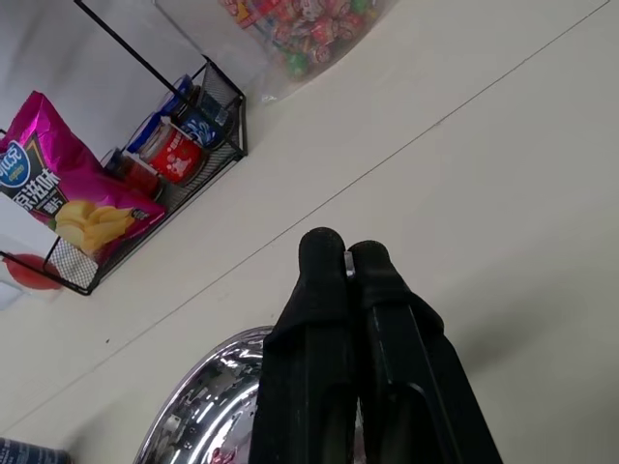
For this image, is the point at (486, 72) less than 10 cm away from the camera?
No.

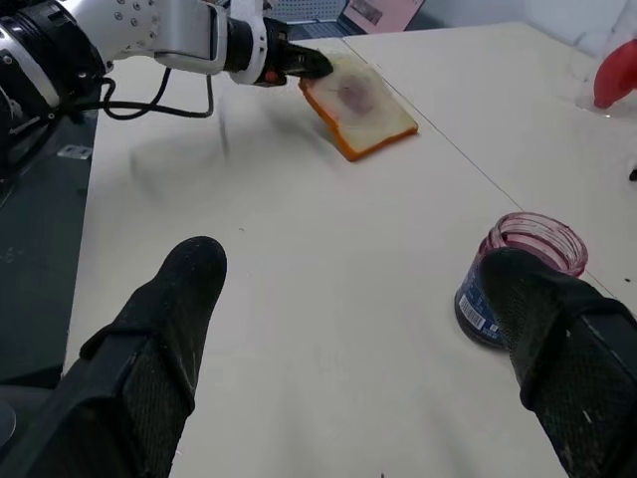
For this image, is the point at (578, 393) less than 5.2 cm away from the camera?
No.

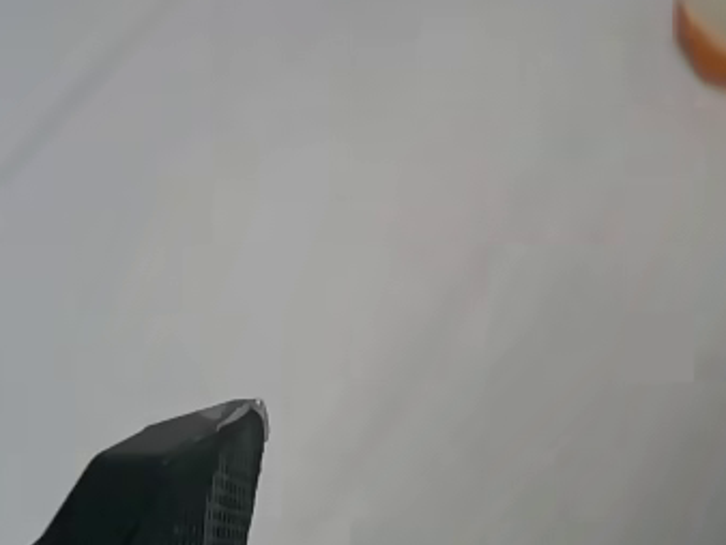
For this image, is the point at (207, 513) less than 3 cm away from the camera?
No.

